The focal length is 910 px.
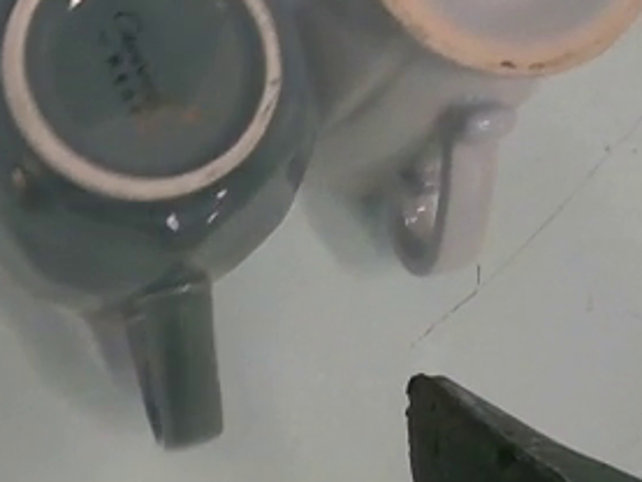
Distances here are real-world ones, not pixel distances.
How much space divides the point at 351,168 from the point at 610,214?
3.70 inches

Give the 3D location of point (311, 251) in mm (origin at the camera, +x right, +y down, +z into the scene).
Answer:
(-3, 3, 271)

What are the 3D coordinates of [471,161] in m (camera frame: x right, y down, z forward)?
(0.034, -0.019, 0.222)

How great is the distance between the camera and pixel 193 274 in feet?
0.56

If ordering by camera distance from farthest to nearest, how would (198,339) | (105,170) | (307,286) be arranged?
(307,286) > (198,339) > (105,170)

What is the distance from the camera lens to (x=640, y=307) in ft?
0.98

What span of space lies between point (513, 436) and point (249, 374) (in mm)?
154

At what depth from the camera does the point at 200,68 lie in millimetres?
154

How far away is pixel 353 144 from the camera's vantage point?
239 mm

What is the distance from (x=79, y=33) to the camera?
0.487 feet

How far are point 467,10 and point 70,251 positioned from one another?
0.09 meters

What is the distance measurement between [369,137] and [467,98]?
0.106ft

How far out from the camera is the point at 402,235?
0.26 m

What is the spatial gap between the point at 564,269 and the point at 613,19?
0.370 ft

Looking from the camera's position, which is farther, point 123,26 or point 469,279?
point 469,279

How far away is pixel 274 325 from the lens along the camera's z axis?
266 mm

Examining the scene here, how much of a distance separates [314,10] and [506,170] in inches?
3.94

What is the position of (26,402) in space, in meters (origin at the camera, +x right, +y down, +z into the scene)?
(-0.082, 0.045, 0.244)

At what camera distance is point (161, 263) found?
0.525 ft

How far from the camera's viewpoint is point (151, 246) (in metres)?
0.15

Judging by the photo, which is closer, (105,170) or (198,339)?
(105,170)

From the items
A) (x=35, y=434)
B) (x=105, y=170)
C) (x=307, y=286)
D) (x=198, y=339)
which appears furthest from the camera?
(x=307, y=286)

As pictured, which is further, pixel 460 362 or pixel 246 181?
pixel 460 362
